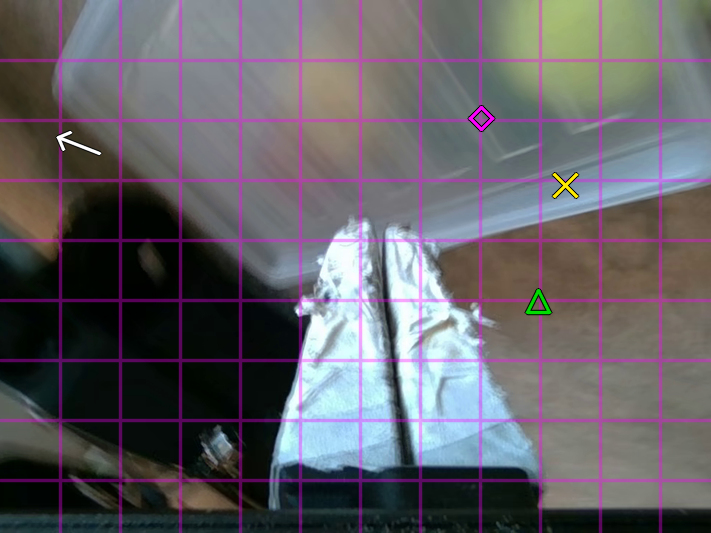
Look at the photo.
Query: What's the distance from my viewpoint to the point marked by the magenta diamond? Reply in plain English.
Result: The camera is 22 cm from the point marked by the magenta diamond.
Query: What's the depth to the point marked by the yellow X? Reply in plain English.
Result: I'd say 22 cm.
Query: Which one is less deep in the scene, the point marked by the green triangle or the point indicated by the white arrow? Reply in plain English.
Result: That would be the point marked by the green triangle.
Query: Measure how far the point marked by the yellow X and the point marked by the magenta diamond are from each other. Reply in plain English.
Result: approx 5 cm
